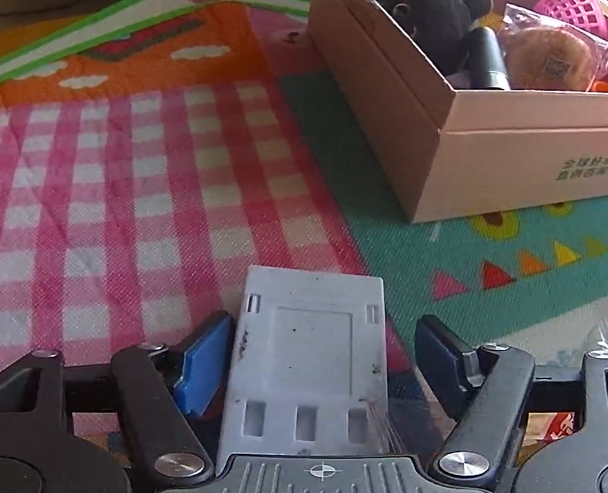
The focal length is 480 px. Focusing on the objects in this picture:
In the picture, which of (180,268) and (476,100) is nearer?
(476,100)

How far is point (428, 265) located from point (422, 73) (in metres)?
0.079

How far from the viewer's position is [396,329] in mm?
176

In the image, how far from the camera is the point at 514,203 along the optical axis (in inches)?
8.52

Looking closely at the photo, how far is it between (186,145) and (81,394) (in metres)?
0.168

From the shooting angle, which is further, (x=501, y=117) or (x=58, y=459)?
(x=501, y=117)

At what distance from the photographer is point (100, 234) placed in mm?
192

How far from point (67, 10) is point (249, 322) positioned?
55.0cm

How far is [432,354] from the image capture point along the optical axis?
121 millimetres

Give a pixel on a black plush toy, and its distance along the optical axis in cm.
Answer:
(432, 9), 23.1 cm

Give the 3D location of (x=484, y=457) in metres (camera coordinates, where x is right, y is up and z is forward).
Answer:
(0.026, -0.032, 0.064)

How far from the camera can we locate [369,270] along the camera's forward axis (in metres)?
0.193

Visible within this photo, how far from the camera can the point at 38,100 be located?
9.82 inches

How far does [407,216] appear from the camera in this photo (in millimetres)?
211

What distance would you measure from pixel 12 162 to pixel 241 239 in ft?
0.422

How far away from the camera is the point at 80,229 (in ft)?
0.629

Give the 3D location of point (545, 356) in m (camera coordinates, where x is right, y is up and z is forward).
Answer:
(0.093, -0.044, 0.169)

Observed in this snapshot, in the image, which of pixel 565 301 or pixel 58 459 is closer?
pixel 58 459
